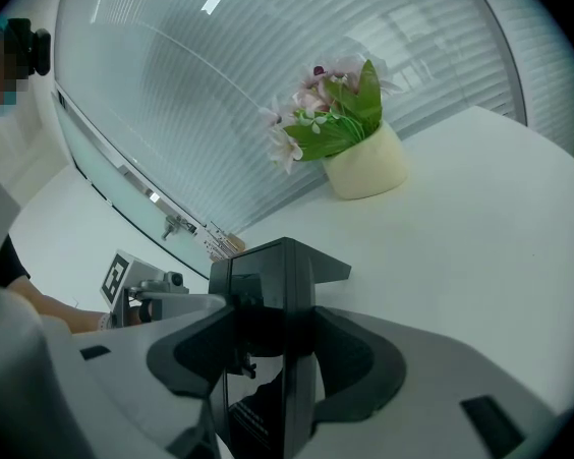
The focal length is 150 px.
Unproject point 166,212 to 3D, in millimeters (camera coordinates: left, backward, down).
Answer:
(536, -568, -78)

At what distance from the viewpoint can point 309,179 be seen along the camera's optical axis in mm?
393

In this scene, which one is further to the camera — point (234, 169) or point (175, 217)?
point (175, 217)

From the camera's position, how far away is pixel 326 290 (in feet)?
0.591

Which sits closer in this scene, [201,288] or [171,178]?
[171,178]

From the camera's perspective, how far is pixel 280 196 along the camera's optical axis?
446 millimetres

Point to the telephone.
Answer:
(274, 305)

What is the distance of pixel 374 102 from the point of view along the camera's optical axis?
5.57 inches

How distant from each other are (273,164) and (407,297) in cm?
38.0

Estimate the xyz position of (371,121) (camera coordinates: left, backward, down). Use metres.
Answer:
(-0.108, -0.158, -0.134)

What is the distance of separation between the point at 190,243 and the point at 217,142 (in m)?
0.628

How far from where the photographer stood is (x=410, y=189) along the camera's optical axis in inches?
6.97

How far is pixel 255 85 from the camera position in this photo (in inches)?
9.80

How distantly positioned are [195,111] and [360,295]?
0.511 meters

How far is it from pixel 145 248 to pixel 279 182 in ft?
4.666

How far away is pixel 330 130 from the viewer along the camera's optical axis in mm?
177

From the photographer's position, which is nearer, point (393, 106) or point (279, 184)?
point (393, 106)

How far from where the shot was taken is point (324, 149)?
0.197 meters
